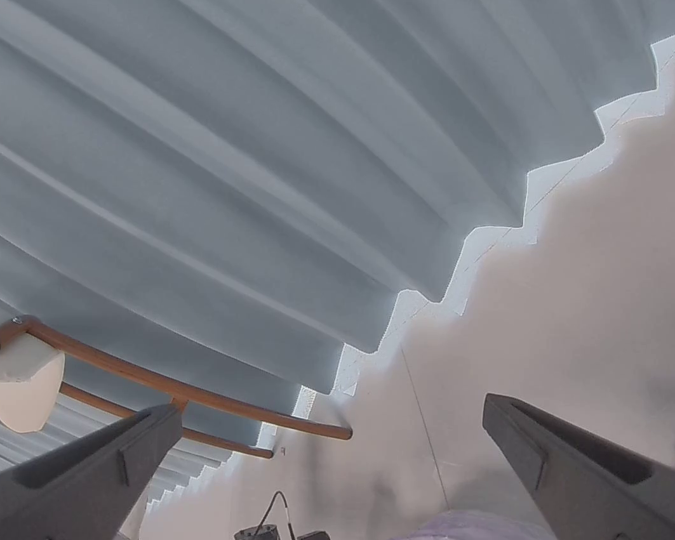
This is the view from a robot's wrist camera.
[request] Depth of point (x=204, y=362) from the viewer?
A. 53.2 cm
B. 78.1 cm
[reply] B.
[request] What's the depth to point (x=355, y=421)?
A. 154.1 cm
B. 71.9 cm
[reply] B.
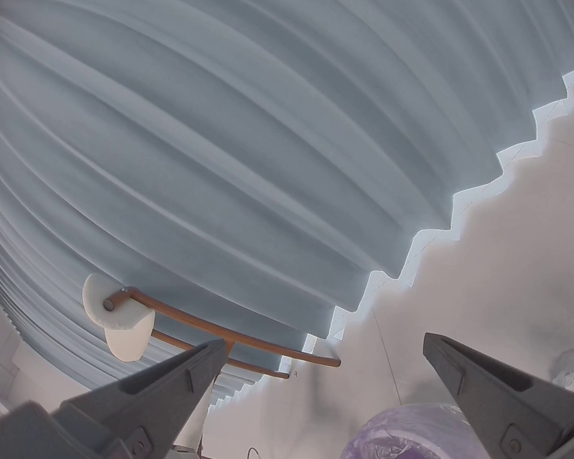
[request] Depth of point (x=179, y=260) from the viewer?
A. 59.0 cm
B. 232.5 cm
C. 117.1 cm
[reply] A.
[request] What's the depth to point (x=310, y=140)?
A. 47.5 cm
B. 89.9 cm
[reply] A.
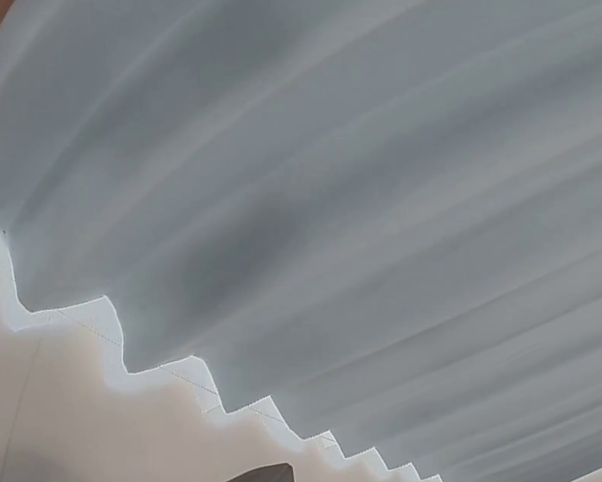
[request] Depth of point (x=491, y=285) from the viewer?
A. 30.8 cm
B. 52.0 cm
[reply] B.
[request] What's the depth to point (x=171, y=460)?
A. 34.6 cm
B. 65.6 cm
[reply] B.
